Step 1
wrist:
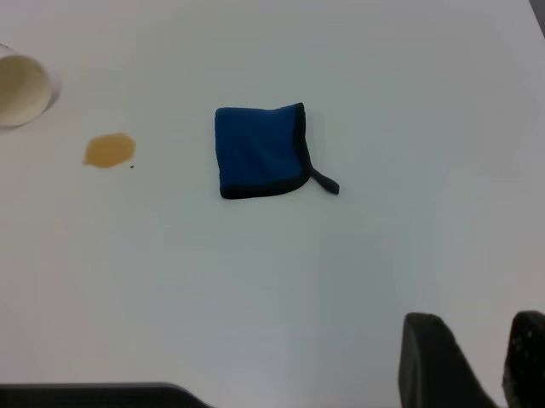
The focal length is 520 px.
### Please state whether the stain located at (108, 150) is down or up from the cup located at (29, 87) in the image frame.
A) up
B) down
B) down

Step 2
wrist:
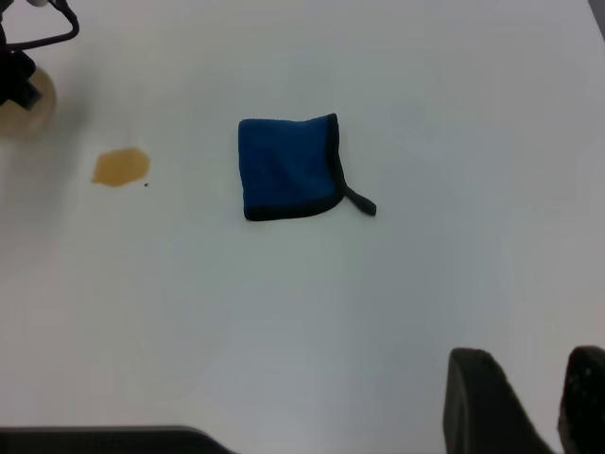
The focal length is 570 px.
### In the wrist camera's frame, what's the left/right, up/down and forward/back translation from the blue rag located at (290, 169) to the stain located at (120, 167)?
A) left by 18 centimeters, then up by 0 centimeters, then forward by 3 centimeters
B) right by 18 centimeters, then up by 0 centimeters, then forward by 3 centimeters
A) left by 18 centimeters, then up by 0 centimeters, then forward by 3 centimeters

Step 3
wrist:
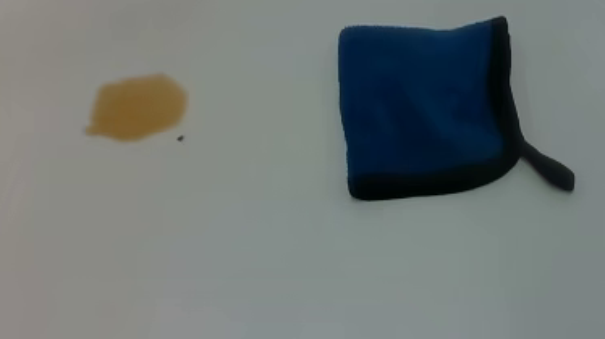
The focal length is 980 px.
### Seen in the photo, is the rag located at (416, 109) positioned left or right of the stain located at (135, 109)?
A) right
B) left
A) right

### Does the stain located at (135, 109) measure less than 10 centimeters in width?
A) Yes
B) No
A) Yes

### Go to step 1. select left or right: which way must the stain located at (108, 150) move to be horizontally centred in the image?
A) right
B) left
A) right

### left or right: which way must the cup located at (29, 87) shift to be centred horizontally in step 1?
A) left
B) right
B) right

